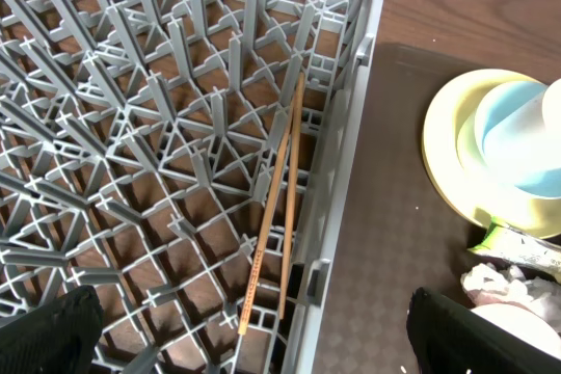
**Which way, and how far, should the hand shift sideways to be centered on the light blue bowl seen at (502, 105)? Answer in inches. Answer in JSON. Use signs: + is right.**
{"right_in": 9.7}

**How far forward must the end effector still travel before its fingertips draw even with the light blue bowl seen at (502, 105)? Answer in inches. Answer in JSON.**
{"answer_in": 10.1}

